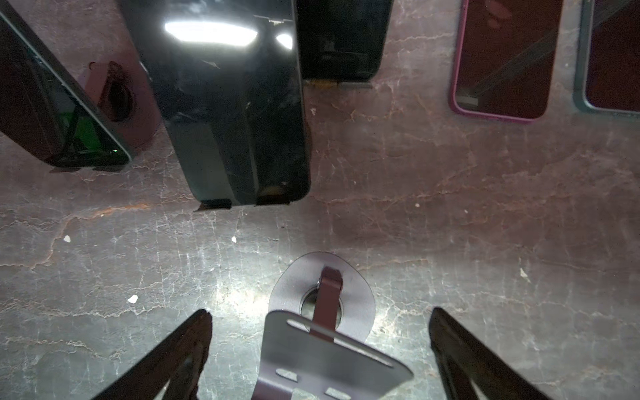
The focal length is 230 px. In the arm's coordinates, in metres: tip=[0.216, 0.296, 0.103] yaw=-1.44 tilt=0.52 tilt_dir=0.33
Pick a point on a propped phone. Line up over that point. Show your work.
Propped phone: pixel (222, 103)
Spot straight below the gripper: (313, 322)
Error right in the picture: about -0.044 m
Error up in the picture: about 0.092 m
Picture right, in the arm's axes = (cos(yaw), sin(yaw)) = (cos(-1.44), sin(-1.44)) = (0.130, -0.991)
Picture up, in the arm's axes = (-sin(yaw), cos(yaw)) = (0.991, 0.130)
Move = error right * picture right + error up * picture up = -0.044 * (0.130, -0.991) + 0.092 * (0.991, 0.130) = (0.085, 0.056) m
Goal = tip + move = (0.216, 0.296) + (0.085, 0.056) = (0.301, 0.352) m
Length of the move = sqrt(0.085^2 + 0.056^2) = 0.102 m
Lined up to begin with (within 0.02 m)? 0.102 >= 0.02, so no
